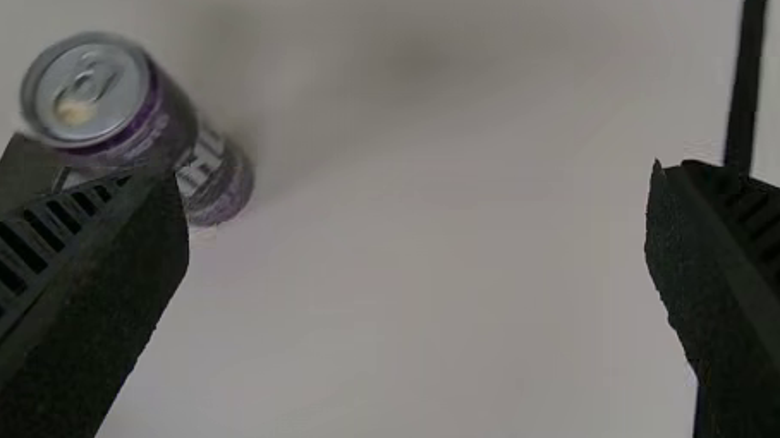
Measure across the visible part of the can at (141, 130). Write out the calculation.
Physical span: about 5.0 cm
Edge pixels: (101, 171), (181, 90)
Span in pixels = sqrt((181 - 101)^2 + (171 - 90)^2) = 114 px
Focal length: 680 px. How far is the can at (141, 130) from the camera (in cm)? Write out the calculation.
Depth = focal length * physical span / span in pixels = 680 * 5.0 / 114 = 29.8 cm
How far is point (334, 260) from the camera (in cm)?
41.4
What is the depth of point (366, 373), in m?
0.39
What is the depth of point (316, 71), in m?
0.46
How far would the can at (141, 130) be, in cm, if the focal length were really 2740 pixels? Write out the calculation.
Depth = focal length * physical span / span in pixels = 2740 * 5.0 / 114 = 120.2 cm
